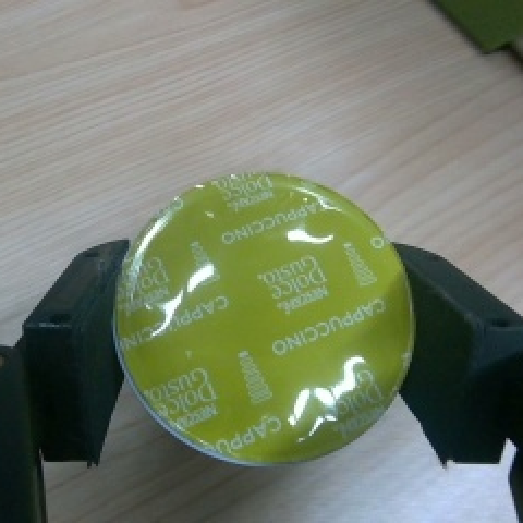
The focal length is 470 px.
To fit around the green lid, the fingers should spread 5.3 centimetres.
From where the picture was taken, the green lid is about 8.0 centimetres away.
